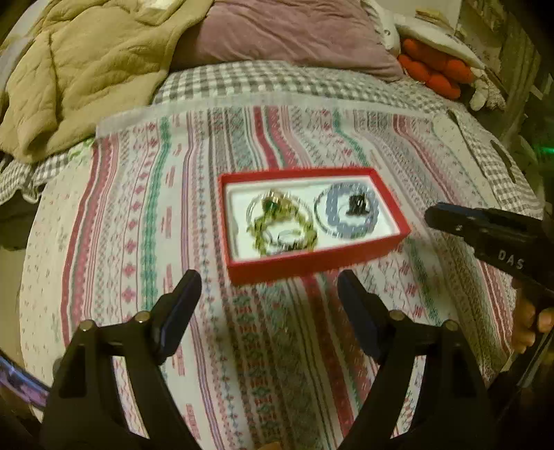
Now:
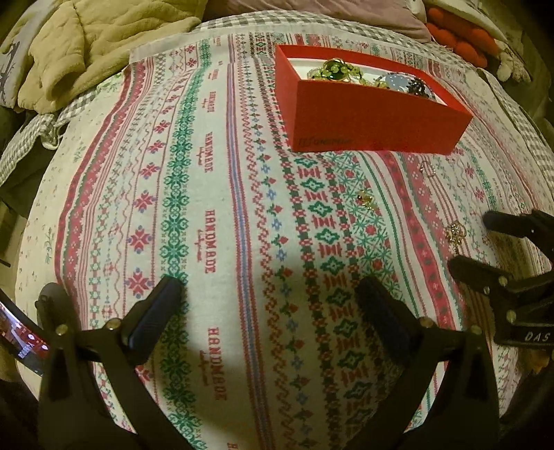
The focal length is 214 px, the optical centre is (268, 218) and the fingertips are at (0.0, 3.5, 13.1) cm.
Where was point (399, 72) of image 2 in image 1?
[347, 176]
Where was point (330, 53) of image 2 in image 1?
[273, 175]
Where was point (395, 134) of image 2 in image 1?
[324, 263]
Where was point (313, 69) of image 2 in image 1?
[254, 200]
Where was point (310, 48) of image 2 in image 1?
[253, 173]
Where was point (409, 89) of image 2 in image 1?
[350, 205]
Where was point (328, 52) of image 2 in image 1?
[271, 175]
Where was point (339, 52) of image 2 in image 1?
[282, 172]
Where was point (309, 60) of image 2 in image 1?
[251, 185]
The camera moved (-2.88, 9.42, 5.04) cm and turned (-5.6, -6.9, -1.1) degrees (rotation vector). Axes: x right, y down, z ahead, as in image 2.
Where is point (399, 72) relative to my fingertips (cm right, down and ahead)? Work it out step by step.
Match in image 1: (347, 176)
Lens distortion: too large to triangulate
Depth: about 16.2 cm
Right of the camera: about 14.7 cm
Down from the camera: about -16.4 cm
Offset = (right, down, depth) - fingertips = (14.7, -16.4, 16.2) - (0.0, 3.5, 13.1) = (14.7, -19.9, 3.1) cm
Would closing now pinch that exact spot? no
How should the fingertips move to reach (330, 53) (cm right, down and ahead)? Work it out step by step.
Match in image 1: (273, 175)
Lens distortion: too large to triangulate
Depth: about 15.3 cm
Right of the camera: about 5.9 cm
Down from the camera: about -15.8 cm
Offset = (right, down, depth) - fingertips = (5.9, -15.8, 15.3) - (0.0, 3.5, 13.1) = (5.9, -19.3, 2.2) cm
Would closing now pinch that exact spot? no
